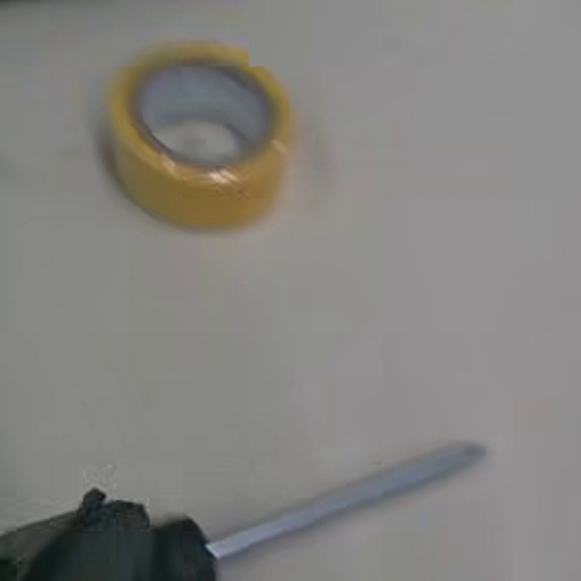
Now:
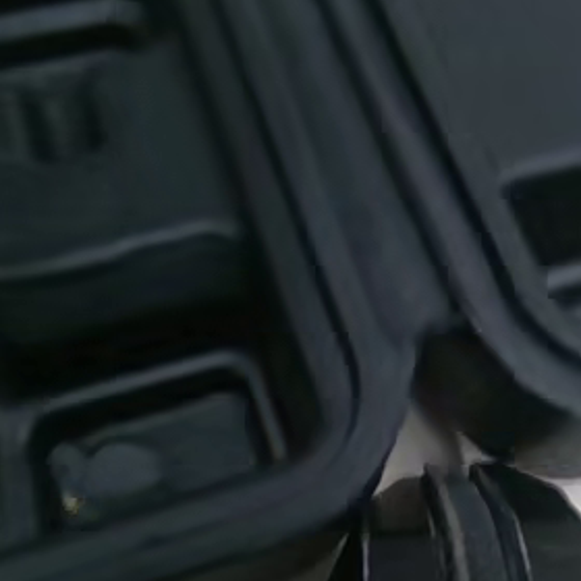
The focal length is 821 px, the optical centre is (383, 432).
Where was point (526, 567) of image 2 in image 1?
out of view
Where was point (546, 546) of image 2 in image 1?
on the gripper
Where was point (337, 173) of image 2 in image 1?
out of view
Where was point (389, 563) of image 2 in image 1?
on the gripper
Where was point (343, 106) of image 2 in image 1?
out of view
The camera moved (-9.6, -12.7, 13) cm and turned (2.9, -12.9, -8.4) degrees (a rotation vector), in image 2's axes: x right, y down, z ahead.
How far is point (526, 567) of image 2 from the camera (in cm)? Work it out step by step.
Same point in image 1: out of view, so can't triangulate
Depth ≈ 7.0 cm
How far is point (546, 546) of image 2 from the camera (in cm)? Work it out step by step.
Same point in image 1: it moves with the camera, so can't triangulate
Depth ≈ 7.2 cm
